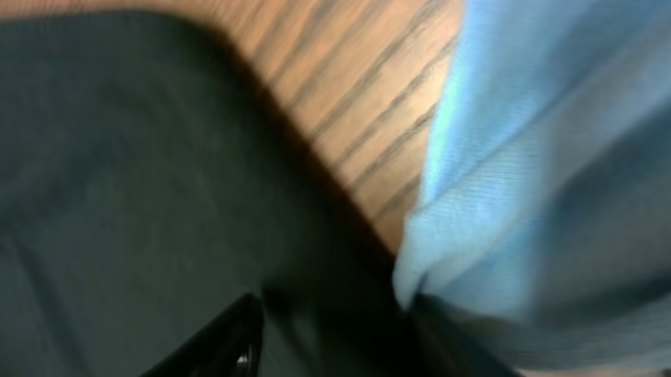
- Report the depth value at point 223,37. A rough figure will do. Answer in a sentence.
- Point 223,37 sits about 111 millimetres away.
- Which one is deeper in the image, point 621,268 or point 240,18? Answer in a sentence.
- Point 240,18 is the more distant one.
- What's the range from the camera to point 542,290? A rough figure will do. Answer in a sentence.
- That's 78 millimetres.
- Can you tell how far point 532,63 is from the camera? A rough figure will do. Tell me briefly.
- Looks like 71 millimetres.
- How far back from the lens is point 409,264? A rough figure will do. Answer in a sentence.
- It's about 90 millimetres away.
